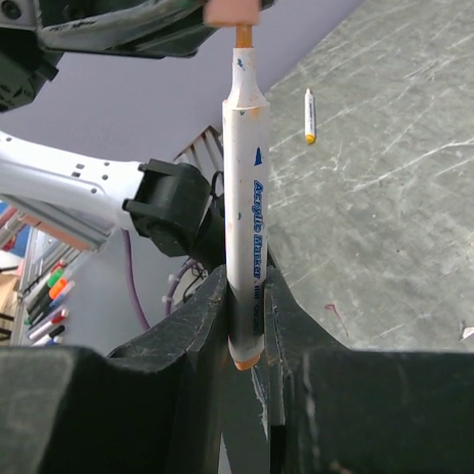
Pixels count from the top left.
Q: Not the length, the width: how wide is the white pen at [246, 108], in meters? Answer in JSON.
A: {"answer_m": 0.011}
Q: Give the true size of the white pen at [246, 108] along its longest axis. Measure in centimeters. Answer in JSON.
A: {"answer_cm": 10.1}
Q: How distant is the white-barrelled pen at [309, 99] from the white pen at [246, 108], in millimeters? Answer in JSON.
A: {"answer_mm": 505}
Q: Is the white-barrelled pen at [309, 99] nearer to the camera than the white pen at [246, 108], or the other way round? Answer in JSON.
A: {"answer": "white pen"}
